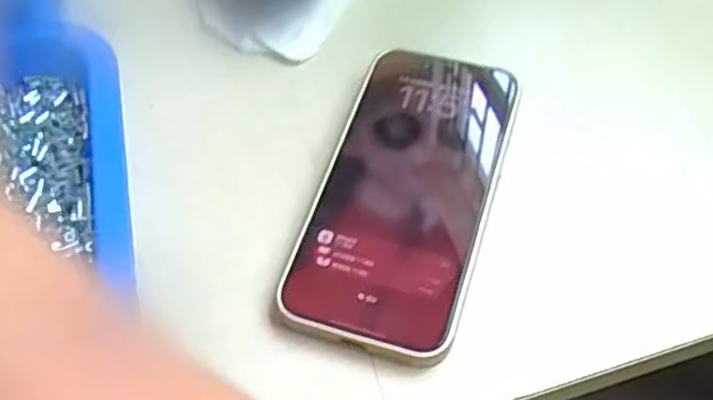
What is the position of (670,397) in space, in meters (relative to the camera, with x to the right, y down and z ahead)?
(0.425, 0.268, 0.981)

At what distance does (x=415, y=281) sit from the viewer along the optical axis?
31.6cm

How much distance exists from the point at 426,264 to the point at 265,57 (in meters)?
0.16

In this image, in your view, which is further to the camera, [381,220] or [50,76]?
[50,76]

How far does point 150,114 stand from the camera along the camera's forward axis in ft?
1.31

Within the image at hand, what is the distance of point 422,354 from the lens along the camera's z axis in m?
0.30

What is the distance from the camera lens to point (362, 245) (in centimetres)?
32.8

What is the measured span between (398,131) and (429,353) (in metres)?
0.12

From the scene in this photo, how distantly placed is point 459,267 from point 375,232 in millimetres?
42

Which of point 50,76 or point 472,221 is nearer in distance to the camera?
point 472,221

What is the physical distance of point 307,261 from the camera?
32.4cm

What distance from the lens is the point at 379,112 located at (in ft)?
1.20

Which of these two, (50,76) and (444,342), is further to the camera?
(50,76)

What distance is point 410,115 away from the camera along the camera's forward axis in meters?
0.36

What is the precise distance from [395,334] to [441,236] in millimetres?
51

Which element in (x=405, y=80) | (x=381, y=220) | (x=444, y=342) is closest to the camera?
(x=444, y=342)

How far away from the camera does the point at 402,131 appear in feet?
1.18

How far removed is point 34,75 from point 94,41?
51 millimetres

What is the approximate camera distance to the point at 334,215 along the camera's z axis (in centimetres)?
33.7

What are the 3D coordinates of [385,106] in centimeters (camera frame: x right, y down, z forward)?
(1.5, -4.8, 36.7)

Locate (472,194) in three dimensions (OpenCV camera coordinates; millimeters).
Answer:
(54, -2, 336)

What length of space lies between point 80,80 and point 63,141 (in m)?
0.03

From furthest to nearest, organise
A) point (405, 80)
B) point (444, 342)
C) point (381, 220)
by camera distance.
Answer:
point (405, 80) → point (381, 220) → point (444, 342)
